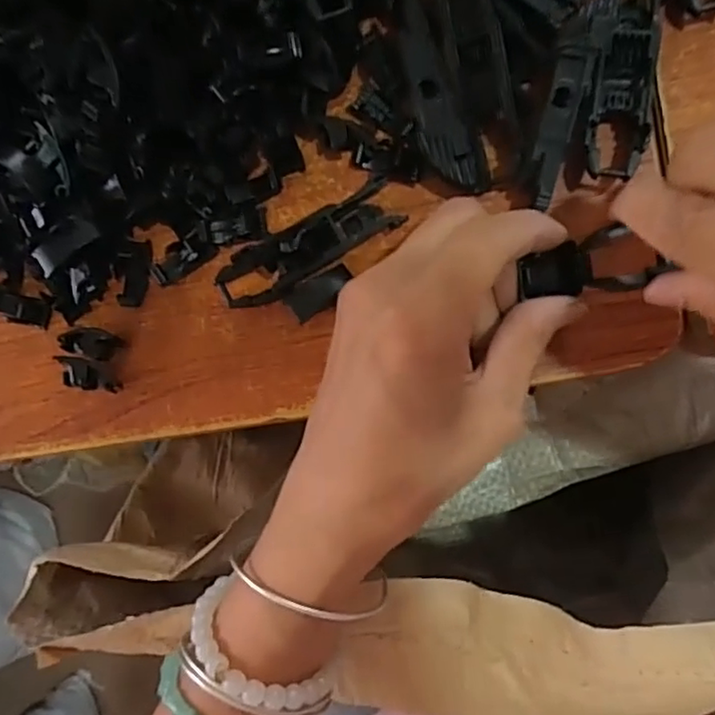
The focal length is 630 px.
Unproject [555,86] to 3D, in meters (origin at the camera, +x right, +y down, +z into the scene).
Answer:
(0.066, -0.090, 0.209)

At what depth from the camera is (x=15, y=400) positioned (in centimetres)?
26.5

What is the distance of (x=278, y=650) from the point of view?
204 mm

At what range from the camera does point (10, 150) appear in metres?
0.227

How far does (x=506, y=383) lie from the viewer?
0.632 ft

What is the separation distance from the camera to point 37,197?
0.229m

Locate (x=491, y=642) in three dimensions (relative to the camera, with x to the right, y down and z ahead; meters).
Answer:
(0.055, 0.116, 0.255)

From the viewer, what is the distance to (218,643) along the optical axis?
21.6 centimetres

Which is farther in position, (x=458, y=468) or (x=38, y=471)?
(x=38, y=471)

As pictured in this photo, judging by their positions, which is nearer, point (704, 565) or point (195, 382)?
point (195, 382)

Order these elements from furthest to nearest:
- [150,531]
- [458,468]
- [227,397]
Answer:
[150,531], [227,397], [458,468]

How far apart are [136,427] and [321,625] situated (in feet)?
0.359

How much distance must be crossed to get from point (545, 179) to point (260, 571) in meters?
0.162

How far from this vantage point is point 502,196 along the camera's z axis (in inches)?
9.03

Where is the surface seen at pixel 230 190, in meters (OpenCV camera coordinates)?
(-0.048, -0.063, 0.235)

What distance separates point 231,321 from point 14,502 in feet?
2.699

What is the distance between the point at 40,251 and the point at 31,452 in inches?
3.37

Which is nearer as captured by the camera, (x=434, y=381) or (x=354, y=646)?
(x=434, y=381)

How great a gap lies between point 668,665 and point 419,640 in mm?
95

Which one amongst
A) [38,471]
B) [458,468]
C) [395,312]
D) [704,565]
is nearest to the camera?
[395,312]

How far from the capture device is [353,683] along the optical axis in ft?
0.934

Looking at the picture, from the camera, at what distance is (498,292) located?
0.216 metres

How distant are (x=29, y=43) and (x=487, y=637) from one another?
10.83 inches
